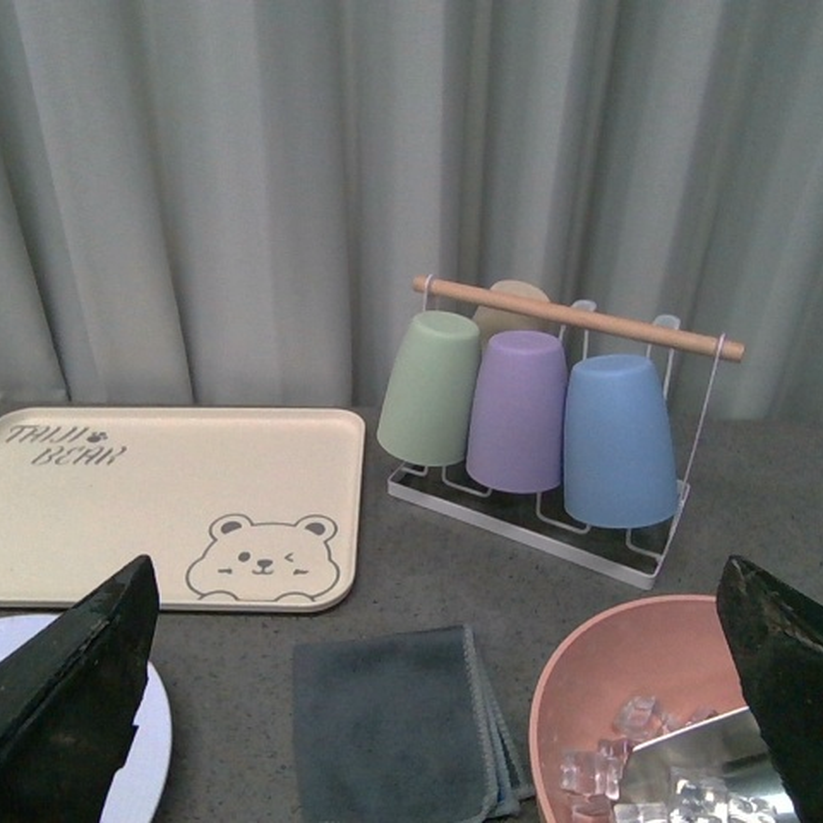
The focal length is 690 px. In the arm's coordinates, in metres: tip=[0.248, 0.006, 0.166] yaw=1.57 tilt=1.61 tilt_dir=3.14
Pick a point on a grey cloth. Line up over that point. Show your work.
Grey cloth: at (402, 722)
Going straight down, the gripper lands: below the image
Error right in the image ~ 0.003 m
Error up in the image ~ 0.194 m
Image right, in the arm's axes = (cos(yaw), sin(yaw)) = (cos(1.57), sin(1.57)) = (0.001, 1.000)
Image up, in the arm's axes = (-sin(yaw), cos(yaw)) = (-1.000, 0.001)
Move = error right * image right + error up * image up = 0.003 * (0.001, 1.000) + 0.194 * (-1.000, 0.001) = (-0.194, 0.003) m
New position = tip + move = (0.248, 0.006) + (-0.194, 0.003) = (0.054, 0.009) m
Length of the move = sqrt((-0.194)**2 + 0.003**2) = 0.194 m
Lined up to begin with (within 0.02 m)? 0.194 >= 0.02, so no
